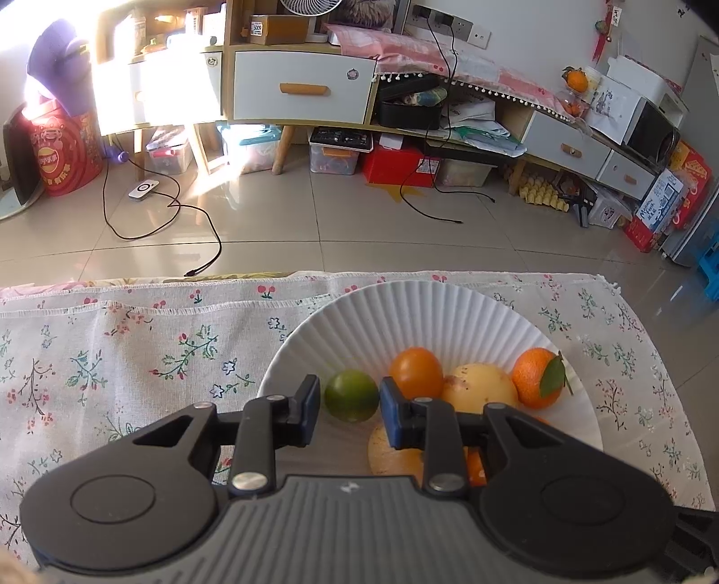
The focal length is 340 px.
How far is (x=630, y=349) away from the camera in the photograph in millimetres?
279

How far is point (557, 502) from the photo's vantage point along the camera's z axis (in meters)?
0.045

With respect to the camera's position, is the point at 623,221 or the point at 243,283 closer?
the point at 243,283

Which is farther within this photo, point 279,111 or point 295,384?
point 279,111

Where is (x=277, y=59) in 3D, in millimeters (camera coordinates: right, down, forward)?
(-176, -608, 644)

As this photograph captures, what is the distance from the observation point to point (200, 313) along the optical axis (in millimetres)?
227

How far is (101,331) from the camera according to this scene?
0.190 m

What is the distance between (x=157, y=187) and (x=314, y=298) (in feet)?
2.797

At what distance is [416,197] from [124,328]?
940 mm

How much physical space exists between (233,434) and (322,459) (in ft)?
0.229

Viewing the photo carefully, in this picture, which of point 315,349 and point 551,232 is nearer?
point 315,349

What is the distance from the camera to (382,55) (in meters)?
0.672

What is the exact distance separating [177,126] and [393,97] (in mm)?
625

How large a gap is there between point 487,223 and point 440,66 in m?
0.510

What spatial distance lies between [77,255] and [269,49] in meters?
0.698

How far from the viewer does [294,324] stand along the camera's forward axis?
0.779ft

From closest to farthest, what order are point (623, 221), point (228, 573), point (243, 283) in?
point (228, 573) < point (243, 283) < point (623, 221)

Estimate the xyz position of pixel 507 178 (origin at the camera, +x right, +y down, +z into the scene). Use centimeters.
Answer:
(65.9, -53.6, 120.8)

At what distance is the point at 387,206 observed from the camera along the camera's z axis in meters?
0.934

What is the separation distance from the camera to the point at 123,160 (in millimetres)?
708

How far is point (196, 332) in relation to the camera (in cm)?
21.7

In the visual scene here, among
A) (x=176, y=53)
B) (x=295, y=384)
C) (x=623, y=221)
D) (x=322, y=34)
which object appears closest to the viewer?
(x=295, y=384)

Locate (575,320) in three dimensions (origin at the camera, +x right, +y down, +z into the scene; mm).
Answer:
(235, 14, 290)
